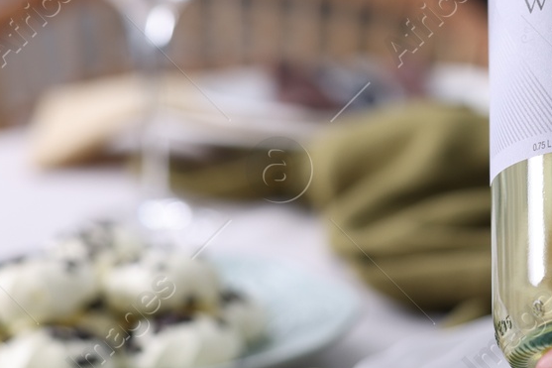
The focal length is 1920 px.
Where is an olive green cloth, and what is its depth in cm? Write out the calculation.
Pixel: (383, 199)
Opposite edges: (176, 165), (488, 231)
Size in the image = √((488 - 176)² + (231 - 165)²) = 319 px
Actual size ≈ 16.9 cm
Depth = focal length × actual size / size in the image = 1920 × 16.9 / 319 = 101.7 cm
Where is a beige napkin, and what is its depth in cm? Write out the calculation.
Pixel: (181, 116)
Opposite edges: (33, 122), (324, 116)
Size in the image = √((324 - 33)² + (122 - 116)²) = 291 px
Actual size ≈ 18.5 cm
Depth = focal length × actual size / size in the image = 1920 × 18.5 / 291 = 122.1 cm
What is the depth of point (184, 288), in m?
0.829
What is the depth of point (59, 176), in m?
1.201
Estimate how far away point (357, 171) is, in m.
1.047
